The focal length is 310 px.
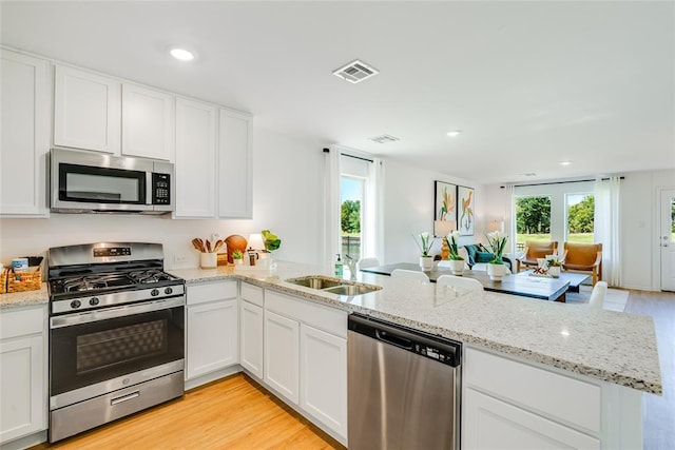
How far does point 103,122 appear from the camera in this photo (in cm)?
224

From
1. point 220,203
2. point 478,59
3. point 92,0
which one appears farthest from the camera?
point 220,203

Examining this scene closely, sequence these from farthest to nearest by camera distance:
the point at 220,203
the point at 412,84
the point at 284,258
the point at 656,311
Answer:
the point at 656,311, the point at 284,258, the point at 220,203, the point at 412,84

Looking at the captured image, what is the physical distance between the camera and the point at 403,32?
1.74 meters

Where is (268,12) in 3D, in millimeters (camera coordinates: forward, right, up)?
(1585, -356, 1098)

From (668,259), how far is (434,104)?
6.82 metres

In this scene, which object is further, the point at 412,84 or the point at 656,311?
the point at 656,311

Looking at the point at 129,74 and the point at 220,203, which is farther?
the point at 220,203

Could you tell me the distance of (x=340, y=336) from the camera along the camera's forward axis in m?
1.76

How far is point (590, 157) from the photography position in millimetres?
4883

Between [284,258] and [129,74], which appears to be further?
[284,258]

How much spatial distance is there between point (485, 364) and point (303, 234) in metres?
2.97

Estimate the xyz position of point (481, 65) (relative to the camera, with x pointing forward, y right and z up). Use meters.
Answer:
(2.10, 0.98, 1.09)

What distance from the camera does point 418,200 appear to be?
19.8 feet

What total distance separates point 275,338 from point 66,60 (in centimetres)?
238

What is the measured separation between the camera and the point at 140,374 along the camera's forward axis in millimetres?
2127

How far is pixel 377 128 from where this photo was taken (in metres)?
3.47

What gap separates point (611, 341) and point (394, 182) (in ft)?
14.7

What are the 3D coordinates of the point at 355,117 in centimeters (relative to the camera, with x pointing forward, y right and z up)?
(311, 19, 109)

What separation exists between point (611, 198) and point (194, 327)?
321 inches

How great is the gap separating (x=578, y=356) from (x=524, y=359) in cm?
16

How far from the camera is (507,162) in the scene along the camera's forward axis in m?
5.37

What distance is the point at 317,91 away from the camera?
8.24 feet
